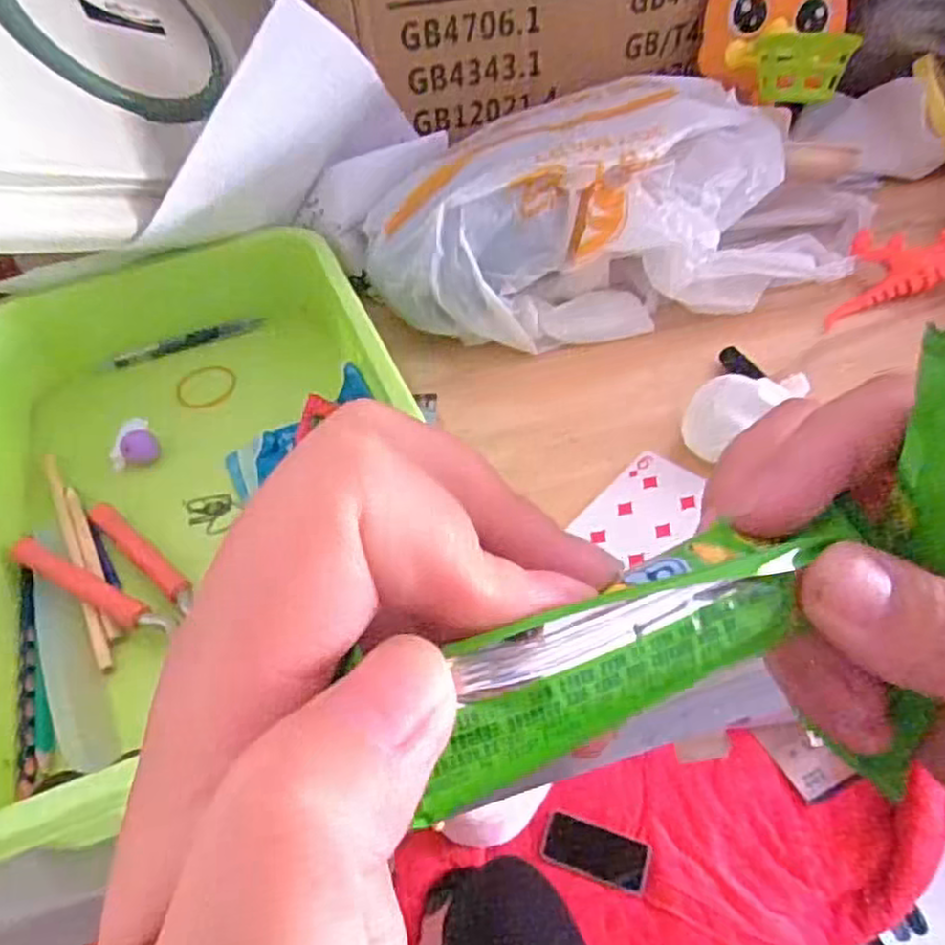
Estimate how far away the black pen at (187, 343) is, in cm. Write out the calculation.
Opposite edges: (110, 363), (263, 319)
Actual span parallel to the image plane ≈ 11.7 cm
Span in pixels = sqrt((263 - 110)^2 + (363 - 319)^2) = 159 px
Focal length ≈ 720 px
Depth = focal length * actual span / span in pixels = 720 * 11.7 / 159 = 53.0 cm
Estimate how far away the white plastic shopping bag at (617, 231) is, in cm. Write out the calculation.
Opposite edges: (383, 303), (861, 196)
Actual span parallel to the image plane ≈ 33.8 cm
Span in pixels = sqrt((861 - 383)^2 + (303 - 196)^2) = 490 px
Depth = focal length * actual span / span in pixels = 720 * 33.8 / 490 = 49.7 cm
